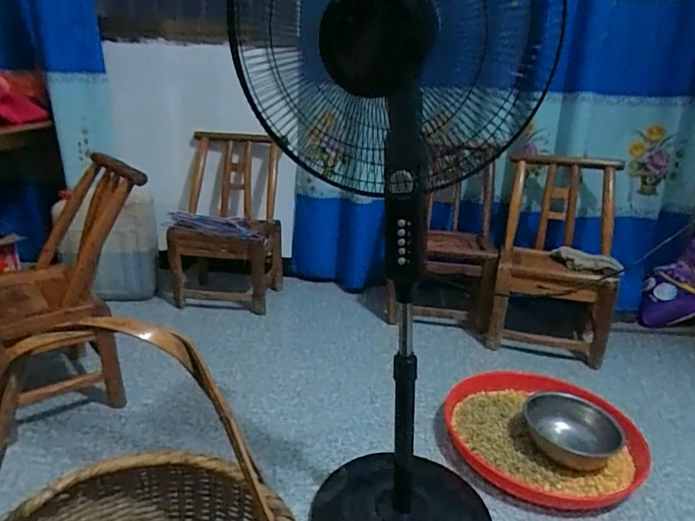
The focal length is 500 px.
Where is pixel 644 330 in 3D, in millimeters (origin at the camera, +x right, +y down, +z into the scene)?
(1018, 241, 1721)

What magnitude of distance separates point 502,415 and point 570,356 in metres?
0.413

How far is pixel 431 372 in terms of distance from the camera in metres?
1.496

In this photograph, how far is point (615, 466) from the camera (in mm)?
1109

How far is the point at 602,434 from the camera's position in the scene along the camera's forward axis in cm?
116.0

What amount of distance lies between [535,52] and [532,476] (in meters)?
0.892

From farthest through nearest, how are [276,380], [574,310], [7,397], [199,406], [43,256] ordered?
[574,310]
[43,256]
[276,380]
[199,406]
[7,397]

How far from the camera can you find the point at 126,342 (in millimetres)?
1439

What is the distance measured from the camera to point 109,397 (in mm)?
1265

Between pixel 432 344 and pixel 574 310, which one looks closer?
pixel 432 344

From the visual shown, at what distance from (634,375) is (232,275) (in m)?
1.448

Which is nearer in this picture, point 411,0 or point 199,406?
point 411,0

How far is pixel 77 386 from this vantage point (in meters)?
1.212

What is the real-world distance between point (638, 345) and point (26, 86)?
2.063 metres

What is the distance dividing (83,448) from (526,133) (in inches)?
61.26

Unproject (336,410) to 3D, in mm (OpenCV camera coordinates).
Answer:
(-28, 394, 1314)

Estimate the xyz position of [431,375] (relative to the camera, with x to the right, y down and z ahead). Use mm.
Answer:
(248, 341, 1482)

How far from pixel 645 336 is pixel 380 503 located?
1173 millimetres

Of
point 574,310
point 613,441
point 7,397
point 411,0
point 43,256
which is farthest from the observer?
point 574,310

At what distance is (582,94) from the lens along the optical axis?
1.606 metres

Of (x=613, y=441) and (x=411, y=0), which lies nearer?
(x=411, y=0)

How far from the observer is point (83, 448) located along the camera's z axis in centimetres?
113.2

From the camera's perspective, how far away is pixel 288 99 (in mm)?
669
